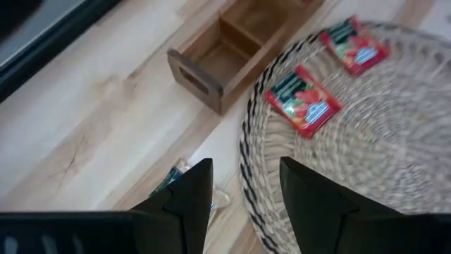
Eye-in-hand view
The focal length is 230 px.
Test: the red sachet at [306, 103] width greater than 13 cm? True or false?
False.
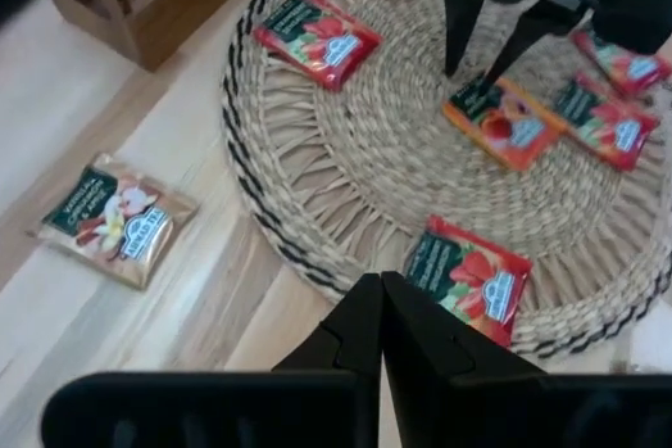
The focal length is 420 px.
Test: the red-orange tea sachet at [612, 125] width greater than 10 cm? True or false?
False.
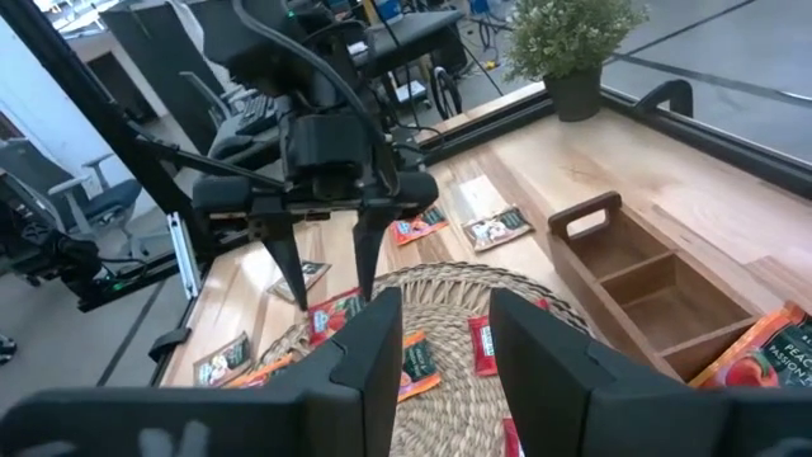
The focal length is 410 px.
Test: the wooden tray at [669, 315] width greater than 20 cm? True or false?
False.
